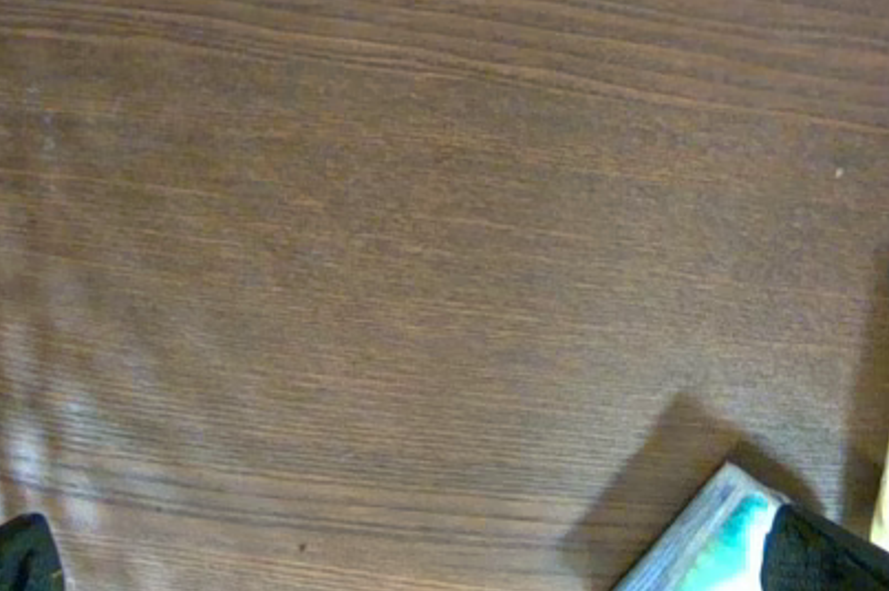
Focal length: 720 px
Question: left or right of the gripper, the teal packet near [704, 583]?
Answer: right

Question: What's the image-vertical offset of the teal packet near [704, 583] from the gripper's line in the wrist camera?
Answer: 119 mm down

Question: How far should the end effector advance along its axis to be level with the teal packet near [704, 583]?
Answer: 101 mm

